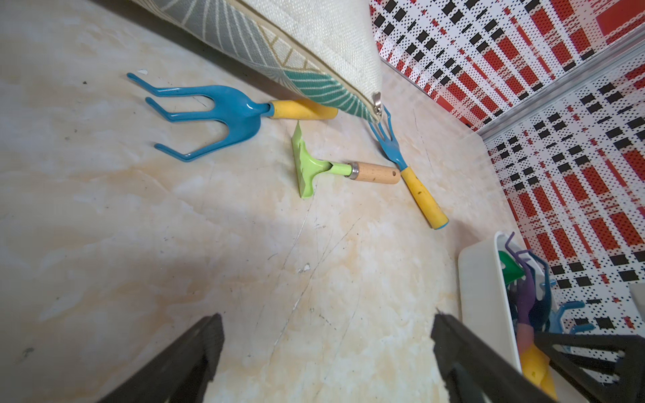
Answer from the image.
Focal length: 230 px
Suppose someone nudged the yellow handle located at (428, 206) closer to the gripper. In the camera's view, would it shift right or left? left
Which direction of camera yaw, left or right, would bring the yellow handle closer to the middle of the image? right
